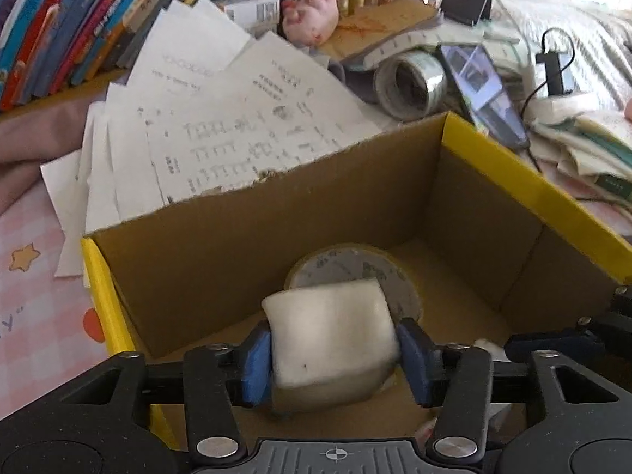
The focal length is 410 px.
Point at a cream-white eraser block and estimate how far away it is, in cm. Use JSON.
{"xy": [335, 339], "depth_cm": 13.3}
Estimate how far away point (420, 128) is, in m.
0.257
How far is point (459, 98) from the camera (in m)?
0.454
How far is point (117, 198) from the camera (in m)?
0.330
